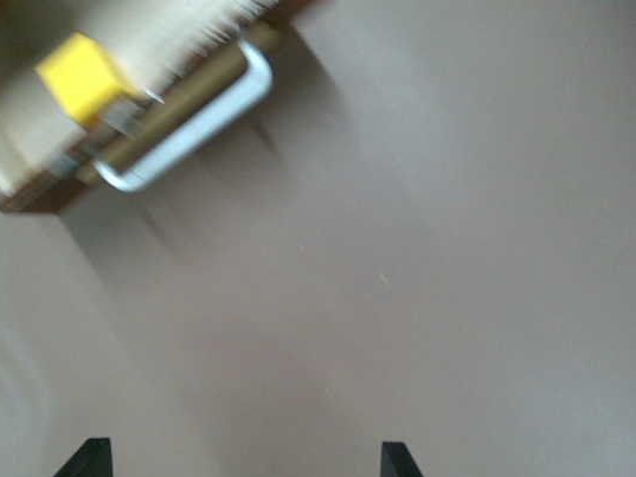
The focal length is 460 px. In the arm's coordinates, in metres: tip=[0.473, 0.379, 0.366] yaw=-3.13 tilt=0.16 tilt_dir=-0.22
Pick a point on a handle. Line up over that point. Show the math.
Handle: at (252, 85)
Where the gripper would land: (319, 311)
Offset right in the picture ~ -0.045 m
Offset up in the picture ~ 0.209 m
Picture right, in the arm's axes = (cos(yaw), sin(yaw)) = (cos(-3.13), sin(-3.13)) = (-1.000, -0.012)
Picture up, in the arm's axes = (-sin(yaw), cos(yaw)) = (0.012, -1.000)
Move = offset right * picture right + offset up * picture up = -0.045 * (-1.000, -0.012) + 0.209 * (0.012, -1.000) = (0.048, -0.208) m
New position = tip + move = (0.473, 0.379) + (0.048, -0.208) = (0.521, 0.171) m
Length of the move = sqrt(0.048**2 + (-0.208)**2) = 0.213 m
Lined up before moving (within 0.02 m)? 0.213 >= 0.02, so no
